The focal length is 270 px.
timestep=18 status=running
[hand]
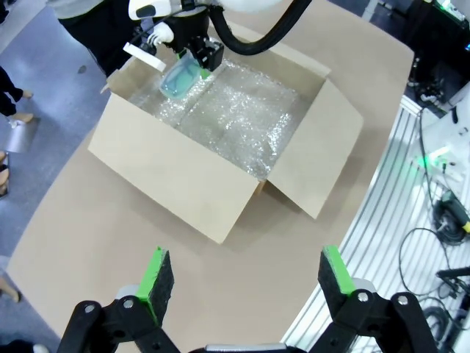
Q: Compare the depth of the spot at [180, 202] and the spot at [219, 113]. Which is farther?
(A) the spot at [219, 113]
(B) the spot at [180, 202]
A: (A)
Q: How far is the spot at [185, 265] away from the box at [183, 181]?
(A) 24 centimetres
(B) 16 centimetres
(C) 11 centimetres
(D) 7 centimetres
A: (B)
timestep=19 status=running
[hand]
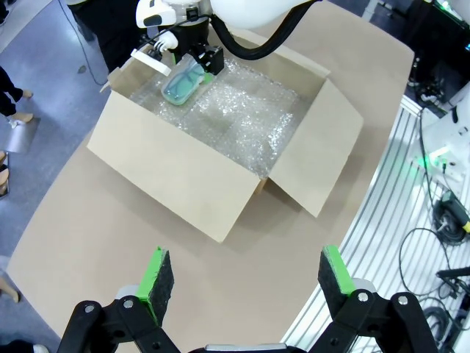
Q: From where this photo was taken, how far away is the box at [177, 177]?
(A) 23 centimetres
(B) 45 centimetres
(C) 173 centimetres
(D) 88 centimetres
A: (B)
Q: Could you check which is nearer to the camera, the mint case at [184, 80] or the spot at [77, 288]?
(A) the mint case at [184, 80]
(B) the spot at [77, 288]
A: (B)
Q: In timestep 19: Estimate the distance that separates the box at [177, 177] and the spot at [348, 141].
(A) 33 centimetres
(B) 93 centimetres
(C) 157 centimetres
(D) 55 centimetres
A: (A)
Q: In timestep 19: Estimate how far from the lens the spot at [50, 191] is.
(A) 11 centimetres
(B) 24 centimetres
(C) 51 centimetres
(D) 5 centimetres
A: (C)
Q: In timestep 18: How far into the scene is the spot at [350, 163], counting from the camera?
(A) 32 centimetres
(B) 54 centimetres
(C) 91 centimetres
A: (B)
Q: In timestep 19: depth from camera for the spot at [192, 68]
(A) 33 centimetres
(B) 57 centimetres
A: (B)
